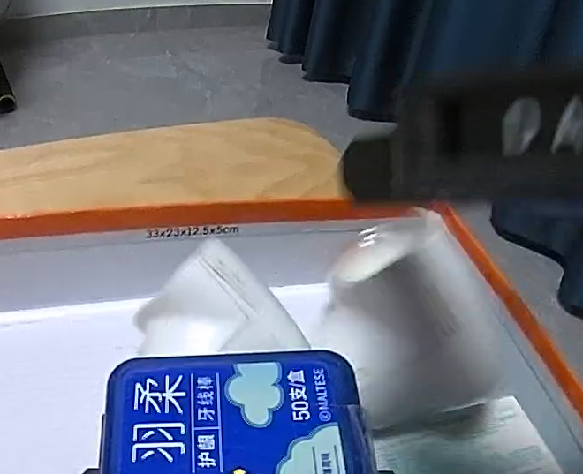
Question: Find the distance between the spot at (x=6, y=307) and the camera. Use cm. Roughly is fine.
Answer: Roughly 26 cm.

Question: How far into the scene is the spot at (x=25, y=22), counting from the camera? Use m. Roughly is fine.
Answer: Around 1.46 m.

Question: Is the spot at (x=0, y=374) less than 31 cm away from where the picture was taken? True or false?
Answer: true

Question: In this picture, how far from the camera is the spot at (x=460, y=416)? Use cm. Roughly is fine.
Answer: 22 cm.

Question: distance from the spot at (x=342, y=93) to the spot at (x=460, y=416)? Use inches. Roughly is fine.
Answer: About 52 in, straight-line.

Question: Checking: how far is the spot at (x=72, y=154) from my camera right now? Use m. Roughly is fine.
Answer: 0.38 m.

